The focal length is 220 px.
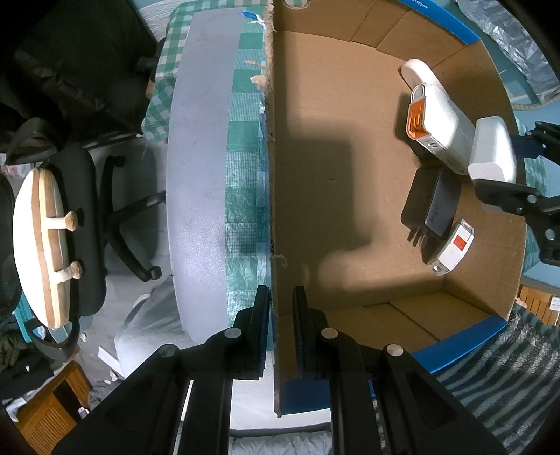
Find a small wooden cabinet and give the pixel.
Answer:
[53, 413]

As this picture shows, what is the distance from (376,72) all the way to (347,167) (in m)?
0.13

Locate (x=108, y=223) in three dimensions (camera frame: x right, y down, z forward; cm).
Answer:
(-68.3, -5.1, 66.0)

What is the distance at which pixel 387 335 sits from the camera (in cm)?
14.6

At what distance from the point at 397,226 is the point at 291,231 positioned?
108mm

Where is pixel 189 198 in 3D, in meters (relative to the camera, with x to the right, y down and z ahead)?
(-0.075, -0.032, 0.169)

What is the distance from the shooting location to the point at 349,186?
18.1cm

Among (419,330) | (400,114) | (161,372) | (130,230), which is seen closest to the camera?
(161,372)

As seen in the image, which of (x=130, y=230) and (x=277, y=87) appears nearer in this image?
(x=277, y=87)

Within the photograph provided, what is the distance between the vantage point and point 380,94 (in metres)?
0.17

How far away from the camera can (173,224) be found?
0.17 m

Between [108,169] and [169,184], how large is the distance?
96.5cm

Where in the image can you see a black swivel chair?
[88, 224]

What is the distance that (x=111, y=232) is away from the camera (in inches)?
26.89

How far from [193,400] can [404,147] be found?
0.25 m

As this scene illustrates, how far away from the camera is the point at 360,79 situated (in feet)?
0.55

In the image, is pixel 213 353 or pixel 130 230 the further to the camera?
pixel 130 230

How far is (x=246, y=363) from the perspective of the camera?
0.223ft

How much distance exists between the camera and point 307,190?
0.18 m

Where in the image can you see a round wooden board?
(39, 242)
